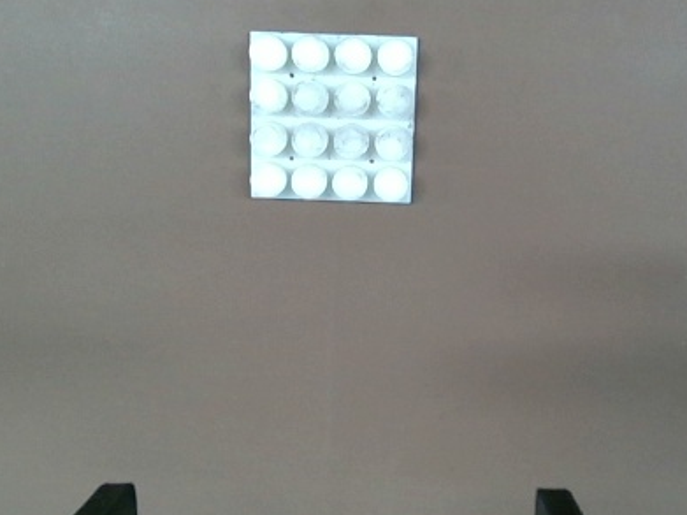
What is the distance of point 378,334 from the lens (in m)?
0.574

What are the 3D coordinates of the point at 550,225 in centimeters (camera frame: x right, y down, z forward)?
(16.9, -2.6, 54.2)

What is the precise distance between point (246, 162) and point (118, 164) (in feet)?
0.341

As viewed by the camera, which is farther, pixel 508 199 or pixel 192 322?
pixel 192 322

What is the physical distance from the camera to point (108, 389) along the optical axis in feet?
1.979

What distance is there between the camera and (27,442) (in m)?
0.620

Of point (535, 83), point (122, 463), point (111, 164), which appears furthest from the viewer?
point (122, 463)

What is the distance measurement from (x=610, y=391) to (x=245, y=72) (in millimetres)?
402

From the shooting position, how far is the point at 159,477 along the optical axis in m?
0.619

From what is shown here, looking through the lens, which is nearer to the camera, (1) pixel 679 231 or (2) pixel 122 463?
(1) pixel 679 231

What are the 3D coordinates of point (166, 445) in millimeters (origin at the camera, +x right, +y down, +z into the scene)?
(-156, 166, 611)

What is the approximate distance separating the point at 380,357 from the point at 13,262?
0.317 meters

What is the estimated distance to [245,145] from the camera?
548mm

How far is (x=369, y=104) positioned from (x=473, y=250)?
144mm

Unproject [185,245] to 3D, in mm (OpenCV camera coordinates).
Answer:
(-129, -10, 569)

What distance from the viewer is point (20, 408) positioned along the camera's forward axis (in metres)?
0.613

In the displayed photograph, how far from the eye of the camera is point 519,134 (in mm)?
529

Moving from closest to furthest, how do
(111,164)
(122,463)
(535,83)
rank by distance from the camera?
(535,83) → (111,164) → (122,463)

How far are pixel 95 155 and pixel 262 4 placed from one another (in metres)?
0.180

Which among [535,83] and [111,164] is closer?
[535,83]

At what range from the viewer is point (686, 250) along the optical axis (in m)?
0.538

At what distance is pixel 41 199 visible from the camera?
1.870 feet

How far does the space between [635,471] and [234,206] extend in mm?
417
